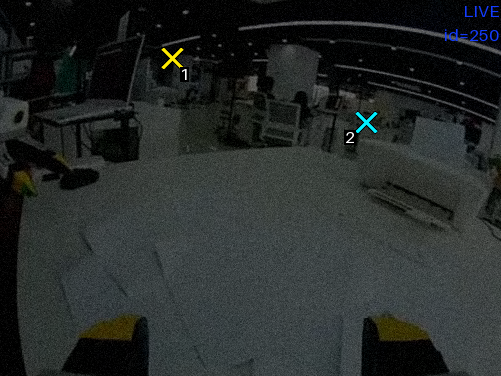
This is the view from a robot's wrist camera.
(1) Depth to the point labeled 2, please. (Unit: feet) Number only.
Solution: 17.5
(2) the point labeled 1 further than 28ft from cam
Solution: no
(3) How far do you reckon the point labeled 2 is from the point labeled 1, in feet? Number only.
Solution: 15.1
